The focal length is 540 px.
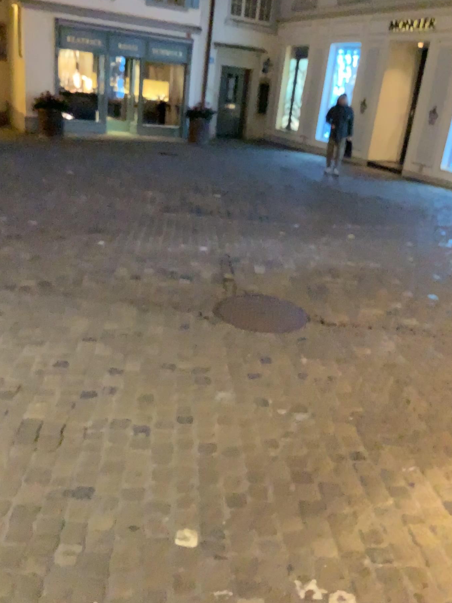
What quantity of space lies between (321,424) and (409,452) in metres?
0.43

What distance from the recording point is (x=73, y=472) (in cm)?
220

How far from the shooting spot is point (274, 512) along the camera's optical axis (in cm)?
212

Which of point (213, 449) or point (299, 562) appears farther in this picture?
point (213, 449)

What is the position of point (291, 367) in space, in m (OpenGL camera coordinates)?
(0.40, -0.40, -3.29)

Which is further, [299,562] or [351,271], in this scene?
[351,271]

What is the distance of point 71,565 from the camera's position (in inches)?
70.1

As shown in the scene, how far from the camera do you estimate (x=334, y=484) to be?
2306 mm

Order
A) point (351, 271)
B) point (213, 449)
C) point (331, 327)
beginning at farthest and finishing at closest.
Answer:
1. point (351, 271)
2. point (331, 327)
3. point (213, 449)

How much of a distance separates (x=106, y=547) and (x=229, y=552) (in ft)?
1.38

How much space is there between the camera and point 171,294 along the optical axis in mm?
4191

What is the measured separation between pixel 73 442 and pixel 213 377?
925mm

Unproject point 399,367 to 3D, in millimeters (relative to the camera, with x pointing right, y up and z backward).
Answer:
(1097, -416, -3414)

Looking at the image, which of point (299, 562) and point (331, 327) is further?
point (331, 327)

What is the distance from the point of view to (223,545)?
1.92 meters

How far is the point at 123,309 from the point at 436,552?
8.25 ft

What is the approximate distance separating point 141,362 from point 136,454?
34.1 inches

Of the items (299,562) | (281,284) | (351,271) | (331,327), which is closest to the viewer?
(299,562)

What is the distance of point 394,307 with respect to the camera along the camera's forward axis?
4.40m

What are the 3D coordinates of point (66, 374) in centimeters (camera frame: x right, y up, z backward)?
(-86, -40, -292)

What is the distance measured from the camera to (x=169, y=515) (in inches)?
80.2

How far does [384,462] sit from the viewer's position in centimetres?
250

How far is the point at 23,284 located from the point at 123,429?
2.05 metres
